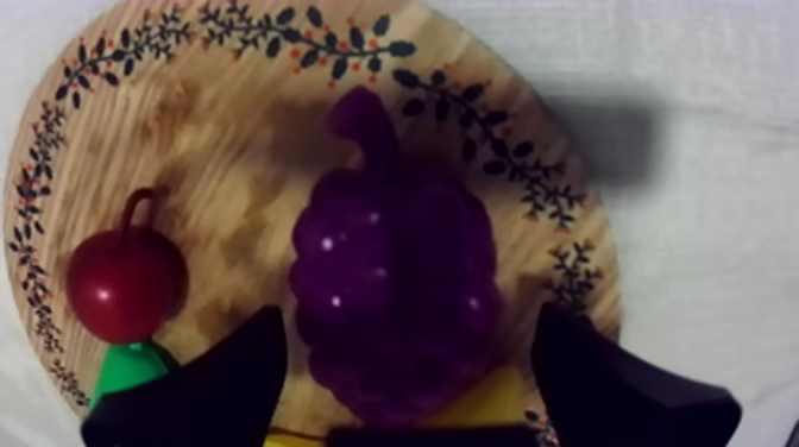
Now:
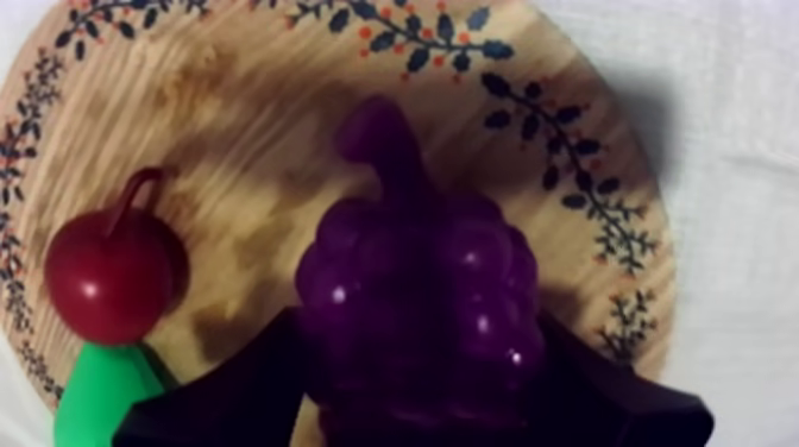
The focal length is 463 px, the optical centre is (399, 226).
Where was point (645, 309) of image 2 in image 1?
[586, 259]
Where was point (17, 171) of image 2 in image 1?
[35, 208]
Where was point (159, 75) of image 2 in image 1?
[143, 112]
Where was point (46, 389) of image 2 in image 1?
[79, 403]
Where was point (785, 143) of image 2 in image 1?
[708, 85]
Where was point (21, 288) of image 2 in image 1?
[49, 311]
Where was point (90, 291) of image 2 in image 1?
[103, 296]
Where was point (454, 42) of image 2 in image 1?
[366, 48]
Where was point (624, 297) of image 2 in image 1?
[563, 250]
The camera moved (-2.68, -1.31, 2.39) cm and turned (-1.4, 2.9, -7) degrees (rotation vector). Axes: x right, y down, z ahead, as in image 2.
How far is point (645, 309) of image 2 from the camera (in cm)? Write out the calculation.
In image 1: (586, 259)
Lens distortion: too large to triangulate
Depth by eye ~ 14.6 cm
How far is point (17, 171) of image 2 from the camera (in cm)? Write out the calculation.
In image 1: (35, 208)
Lens distortion: too large to triangulate
Depth by eye ~ 15.2 cm
